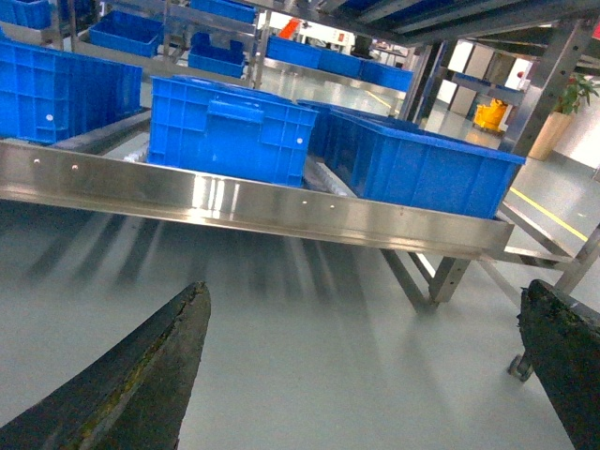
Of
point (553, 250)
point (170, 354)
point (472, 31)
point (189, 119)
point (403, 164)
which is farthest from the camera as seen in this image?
point (553, 250)

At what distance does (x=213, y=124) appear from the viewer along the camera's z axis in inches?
27.38

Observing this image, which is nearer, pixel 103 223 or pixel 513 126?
pixel 513 126

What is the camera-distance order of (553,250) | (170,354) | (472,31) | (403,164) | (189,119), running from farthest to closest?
(553,250) > (472,31) > (403,164) > (189,119) > (170,354)

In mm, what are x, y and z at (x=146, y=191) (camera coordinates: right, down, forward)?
(-309, -77, 709)

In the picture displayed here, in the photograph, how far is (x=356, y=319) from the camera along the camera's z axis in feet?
3.398

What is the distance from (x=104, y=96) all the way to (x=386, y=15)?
3.142ft

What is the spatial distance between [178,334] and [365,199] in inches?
30.32

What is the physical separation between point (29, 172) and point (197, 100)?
320 millimetres

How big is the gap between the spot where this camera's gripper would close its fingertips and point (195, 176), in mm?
666

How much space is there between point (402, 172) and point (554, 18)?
18.82 inches

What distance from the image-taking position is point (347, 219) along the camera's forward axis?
0.809 metres

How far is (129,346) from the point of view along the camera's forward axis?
0.074m

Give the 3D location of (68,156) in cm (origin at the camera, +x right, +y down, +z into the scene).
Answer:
(-42.4, -13.4, 65.3)

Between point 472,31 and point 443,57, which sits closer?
point 472,31

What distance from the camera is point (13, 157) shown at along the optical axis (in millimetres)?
634

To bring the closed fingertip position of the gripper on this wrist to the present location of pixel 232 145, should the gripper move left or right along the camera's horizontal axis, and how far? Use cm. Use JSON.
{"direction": "left", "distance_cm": 15.6}

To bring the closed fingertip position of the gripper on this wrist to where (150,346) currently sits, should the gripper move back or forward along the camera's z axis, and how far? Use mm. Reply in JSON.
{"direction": "back", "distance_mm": 28}

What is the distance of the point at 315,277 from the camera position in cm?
116.6

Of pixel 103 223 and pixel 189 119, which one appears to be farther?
pixel 103 223

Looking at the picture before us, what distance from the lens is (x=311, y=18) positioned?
1365 mm

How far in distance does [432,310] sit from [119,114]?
3.638ft

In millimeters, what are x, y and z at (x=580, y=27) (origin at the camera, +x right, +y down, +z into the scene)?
(565, -428, 784)

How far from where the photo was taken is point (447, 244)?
88.8 centimetres

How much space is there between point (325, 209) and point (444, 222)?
11.17 inches

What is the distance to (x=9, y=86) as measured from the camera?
643 millimetres

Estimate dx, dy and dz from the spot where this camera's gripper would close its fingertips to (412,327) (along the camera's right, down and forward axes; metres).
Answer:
(0.285, 0.249, 0.967)
